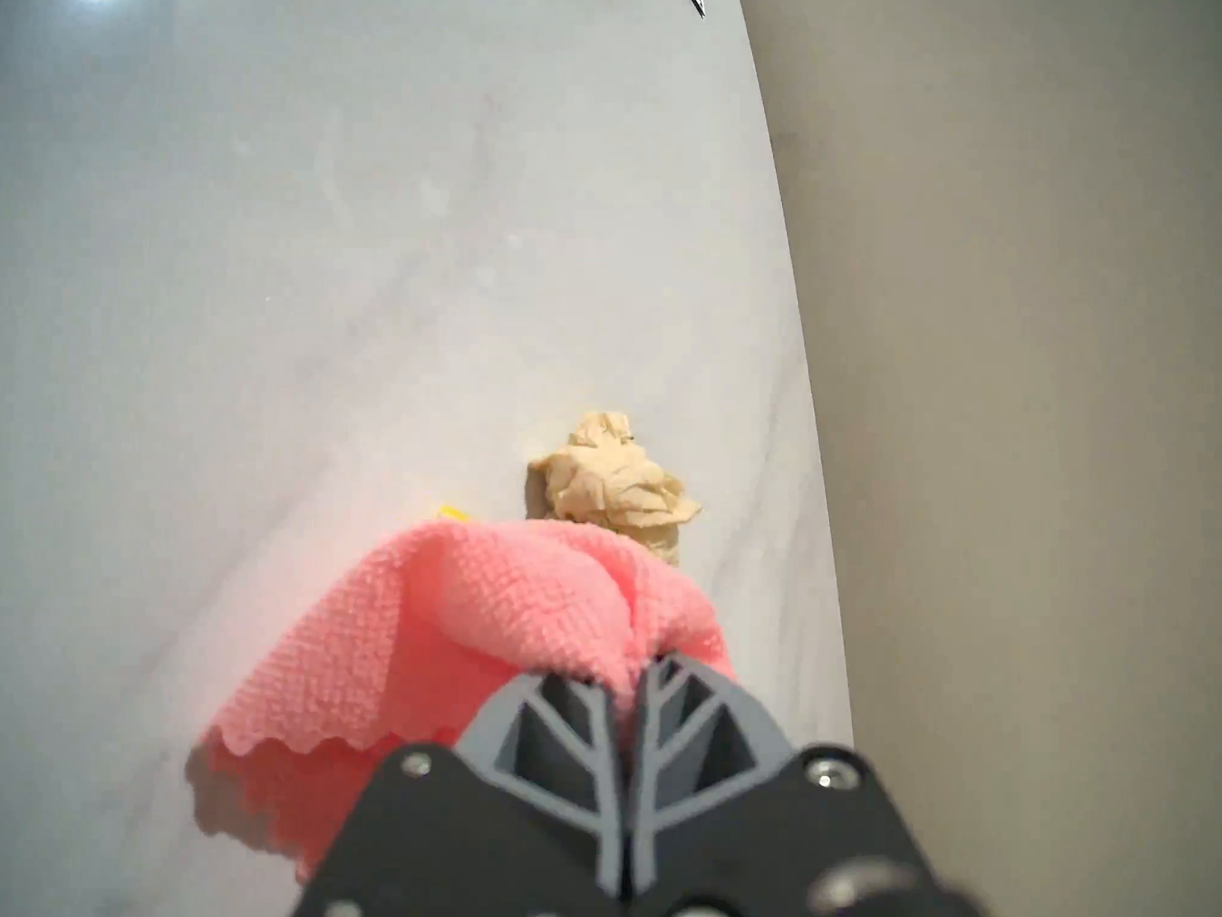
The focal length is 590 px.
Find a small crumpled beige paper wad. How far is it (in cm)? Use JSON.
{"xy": [610, 488], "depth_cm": 19.2}
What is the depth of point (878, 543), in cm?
88.3
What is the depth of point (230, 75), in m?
0.116
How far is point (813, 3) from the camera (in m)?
0.838
